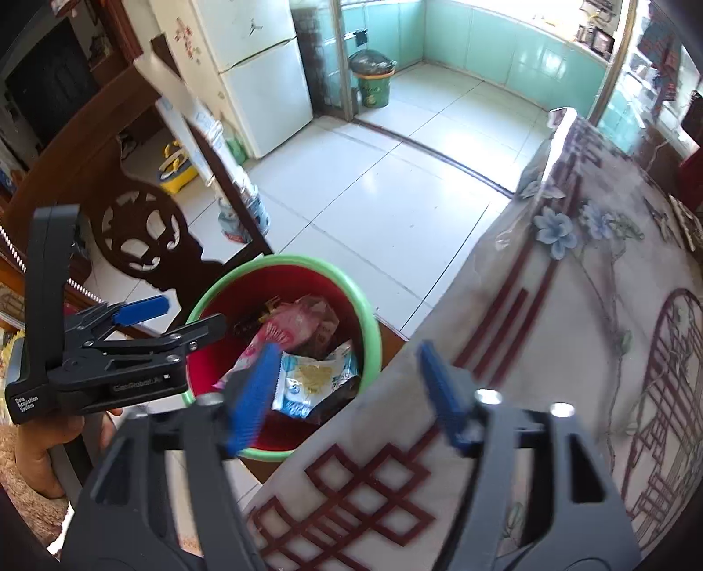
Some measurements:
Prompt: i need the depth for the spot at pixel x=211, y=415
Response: Around 6.6 centimeters.

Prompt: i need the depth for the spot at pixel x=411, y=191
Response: Around 120.1 centimeters.

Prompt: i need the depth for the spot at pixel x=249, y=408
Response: Around 7.5 centimeters.

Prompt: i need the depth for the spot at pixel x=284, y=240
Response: Around 115.1 centimeters.

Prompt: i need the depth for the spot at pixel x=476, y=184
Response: Around 119.3 centimeters.

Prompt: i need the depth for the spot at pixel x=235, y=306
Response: Around 36.0 centimeters.

